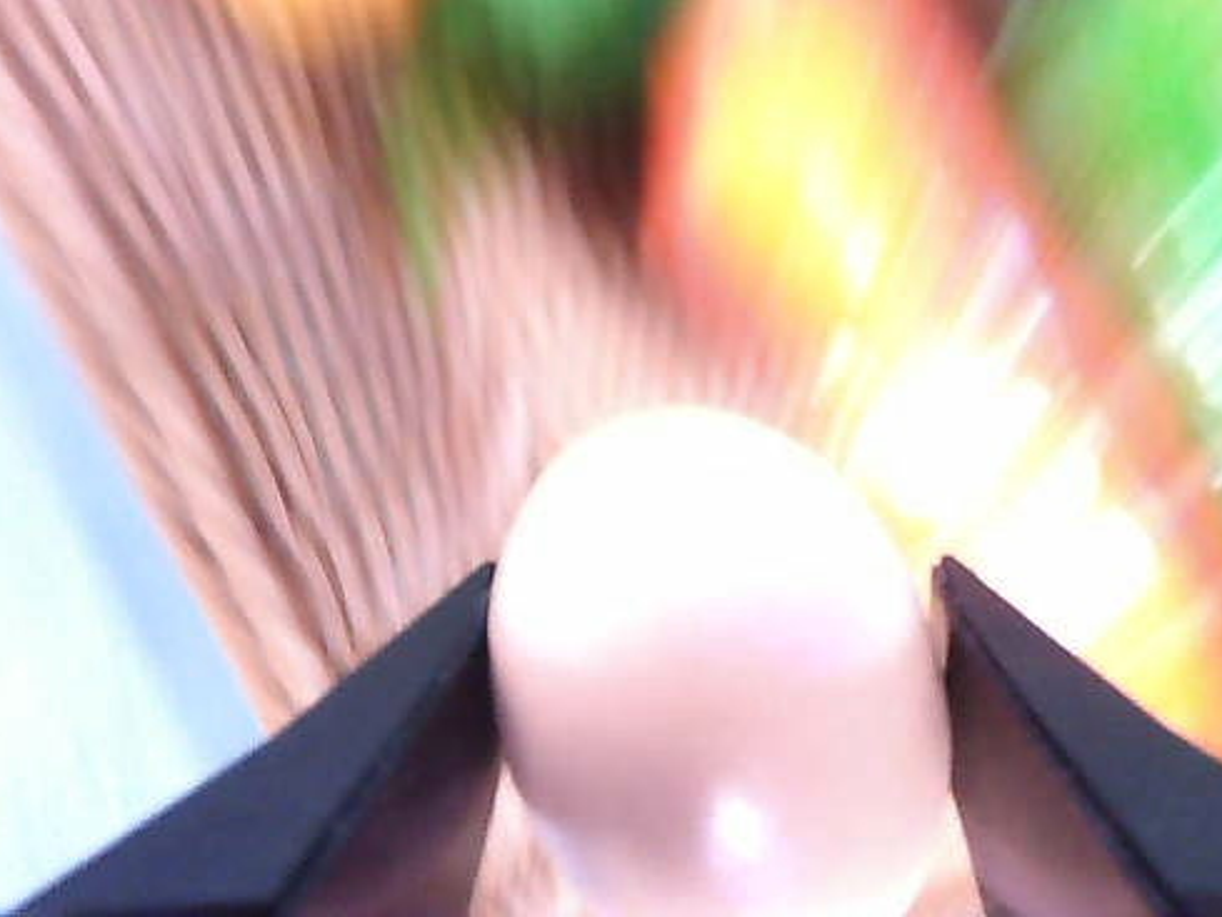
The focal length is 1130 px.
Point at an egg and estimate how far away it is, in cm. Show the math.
Position in the image: (713, 655)
Opposite edges: (493, 662), (933, 662)
Size in pixels = 933 - 493 = 440 px
True size ≈ 4.0 cm
Distance = focal length × true size / size in pixels = 1130 × 4.0 / 440 = 10.3 cm
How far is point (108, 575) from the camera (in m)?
0.22
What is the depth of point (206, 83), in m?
0.20
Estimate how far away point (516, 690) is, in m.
0.10
